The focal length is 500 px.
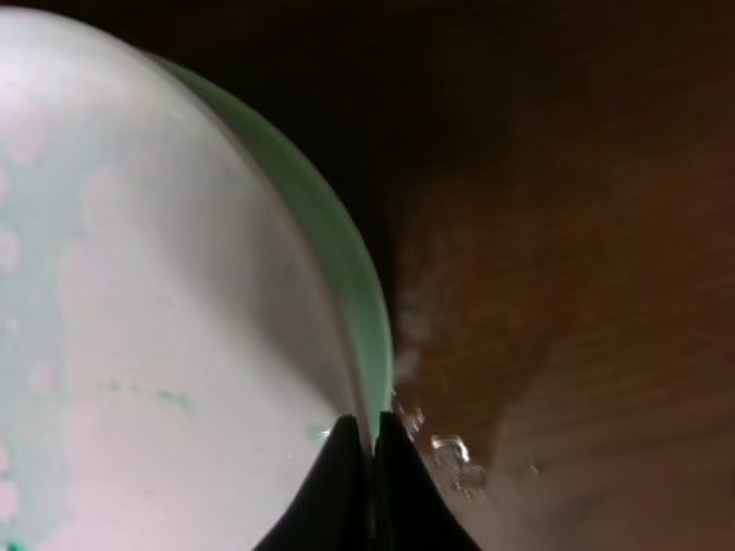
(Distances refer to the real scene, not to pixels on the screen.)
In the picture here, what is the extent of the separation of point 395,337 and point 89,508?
10.6 cm

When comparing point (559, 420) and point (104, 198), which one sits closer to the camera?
point (104, 198)

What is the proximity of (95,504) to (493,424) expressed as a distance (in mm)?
131

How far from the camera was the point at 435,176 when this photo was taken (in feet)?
0.514

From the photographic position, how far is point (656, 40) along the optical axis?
0.147 m

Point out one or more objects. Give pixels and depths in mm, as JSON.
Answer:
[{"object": "top plate", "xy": [104, 306], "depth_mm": 132}]

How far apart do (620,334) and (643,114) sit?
0.238 ft

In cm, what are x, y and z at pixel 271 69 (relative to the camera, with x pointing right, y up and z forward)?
(-2.9, 6.2, 14.7)

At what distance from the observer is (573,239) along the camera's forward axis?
0.534ft

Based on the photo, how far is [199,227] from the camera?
123 millimetres

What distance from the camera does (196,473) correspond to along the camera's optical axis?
134 millimetres

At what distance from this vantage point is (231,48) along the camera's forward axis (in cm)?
14.6

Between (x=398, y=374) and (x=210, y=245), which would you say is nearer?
(x=210, y=245)

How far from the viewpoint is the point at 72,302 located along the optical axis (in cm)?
13.4

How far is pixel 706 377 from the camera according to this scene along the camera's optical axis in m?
0.177

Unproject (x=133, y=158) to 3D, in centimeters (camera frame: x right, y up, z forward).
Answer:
(-5.8, 2.9, 12.2)

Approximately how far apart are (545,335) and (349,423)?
10.7cm

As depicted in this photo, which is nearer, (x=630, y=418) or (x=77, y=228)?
(x=77, y=228)
